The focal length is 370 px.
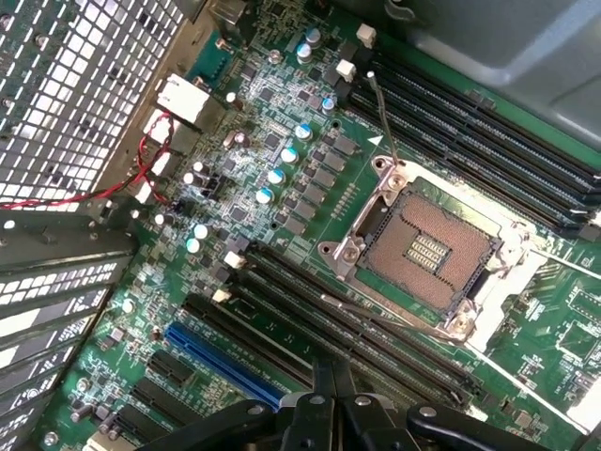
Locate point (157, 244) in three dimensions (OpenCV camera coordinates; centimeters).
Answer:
(-8.6, 0.9, 22.2)

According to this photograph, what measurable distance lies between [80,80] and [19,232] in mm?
71

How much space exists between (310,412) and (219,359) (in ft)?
0.409

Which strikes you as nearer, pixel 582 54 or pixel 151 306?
pixel 582 54

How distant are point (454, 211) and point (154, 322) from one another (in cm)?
18.6

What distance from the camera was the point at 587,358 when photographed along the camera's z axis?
0.195 meters

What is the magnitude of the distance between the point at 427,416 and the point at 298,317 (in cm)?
11.6

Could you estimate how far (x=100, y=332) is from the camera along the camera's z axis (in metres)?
0.227

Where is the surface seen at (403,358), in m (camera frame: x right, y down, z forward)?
(0.057, 0.071, 0.202)

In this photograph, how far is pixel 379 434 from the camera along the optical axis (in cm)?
8.5

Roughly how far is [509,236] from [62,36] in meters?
0.220

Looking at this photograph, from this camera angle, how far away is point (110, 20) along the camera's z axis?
14.1 centimetres

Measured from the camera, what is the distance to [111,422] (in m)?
0.219

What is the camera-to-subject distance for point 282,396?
0.209 meters

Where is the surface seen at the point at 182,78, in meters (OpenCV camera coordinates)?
(-0.063, -0.082, 0.199)

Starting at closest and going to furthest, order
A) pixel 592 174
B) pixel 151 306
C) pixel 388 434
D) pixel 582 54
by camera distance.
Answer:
1. pixel 388 434
2. pixel 582 54
3. pixel 592 174
4. pixel 151 306

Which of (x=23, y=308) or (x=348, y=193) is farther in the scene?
(x=348, y=193)

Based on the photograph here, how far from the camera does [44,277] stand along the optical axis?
0.158 m

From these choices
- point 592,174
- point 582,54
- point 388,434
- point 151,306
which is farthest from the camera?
point 151,306

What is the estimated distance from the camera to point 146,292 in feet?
0.732

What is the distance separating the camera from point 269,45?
211 mm

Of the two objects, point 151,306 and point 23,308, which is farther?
point 151,306

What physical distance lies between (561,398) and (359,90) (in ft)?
0.650
